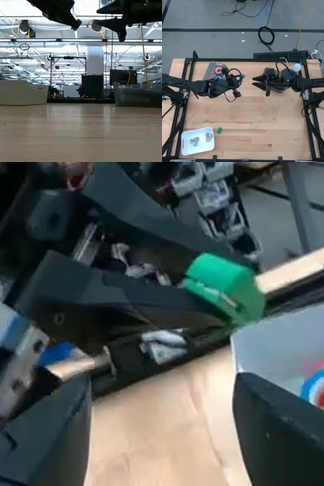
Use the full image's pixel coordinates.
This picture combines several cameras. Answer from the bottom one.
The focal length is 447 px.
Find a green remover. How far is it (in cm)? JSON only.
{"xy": [226, 286], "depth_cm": 15.4}
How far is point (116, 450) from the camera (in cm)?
53.2
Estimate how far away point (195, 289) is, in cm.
16.2
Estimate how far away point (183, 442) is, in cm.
49.7
